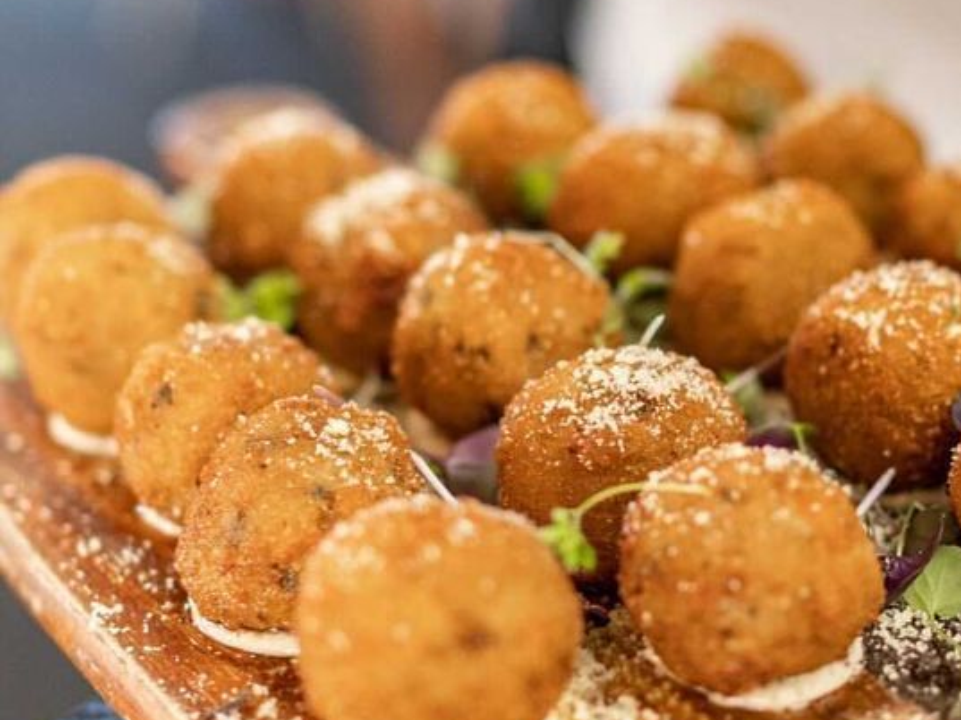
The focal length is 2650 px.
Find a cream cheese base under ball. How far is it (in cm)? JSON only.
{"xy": [781, 688], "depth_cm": 39.7}
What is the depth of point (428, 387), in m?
0.469
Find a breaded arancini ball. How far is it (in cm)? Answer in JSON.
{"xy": [437, 634], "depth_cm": 37.2}
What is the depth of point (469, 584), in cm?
37.3
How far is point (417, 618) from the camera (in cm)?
37.2
